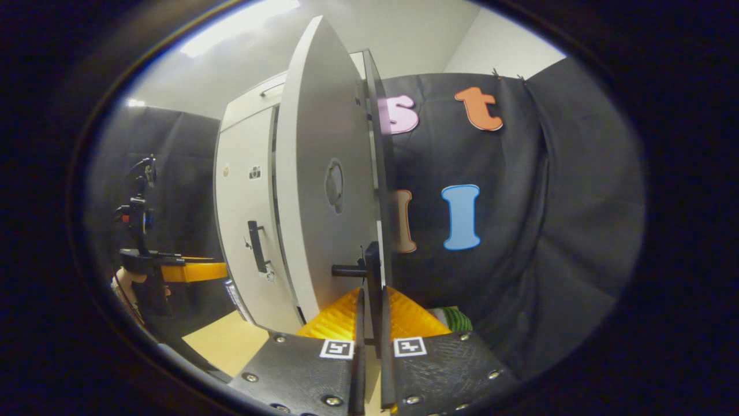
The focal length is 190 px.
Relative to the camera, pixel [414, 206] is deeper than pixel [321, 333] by 465 millimetres.
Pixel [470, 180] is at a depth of 476 millimetres.
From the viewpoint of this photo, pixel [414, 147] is 527 millimetres away.
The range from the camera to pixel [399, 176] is 545 millimetres.
